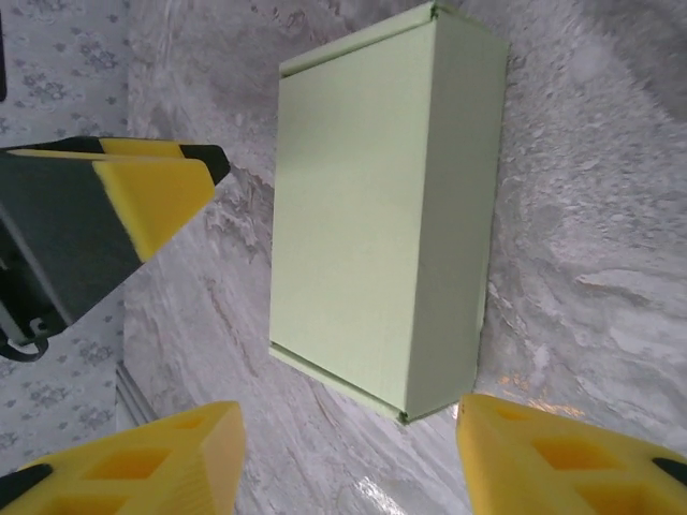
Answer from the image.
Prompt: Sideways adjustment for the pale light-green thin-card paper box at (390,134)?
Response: 16 mm right

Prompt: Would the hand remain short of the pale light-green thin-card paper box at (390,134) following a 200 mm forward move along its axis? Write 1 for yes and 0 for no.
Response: 0

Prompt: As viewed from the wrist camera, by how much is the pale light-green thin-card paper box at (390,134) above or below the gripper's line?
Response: 47 mm up

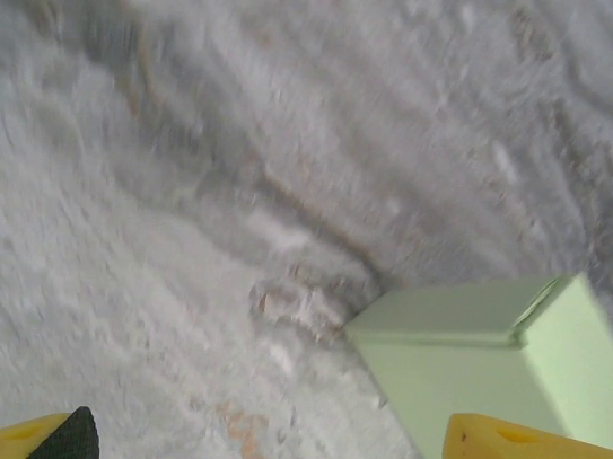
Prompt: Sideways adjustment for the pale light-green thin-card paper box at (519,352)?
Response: 88 mm right

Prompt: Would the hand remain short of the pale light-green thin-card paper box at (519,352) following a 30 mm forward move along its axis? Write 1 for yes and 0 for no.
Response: 1

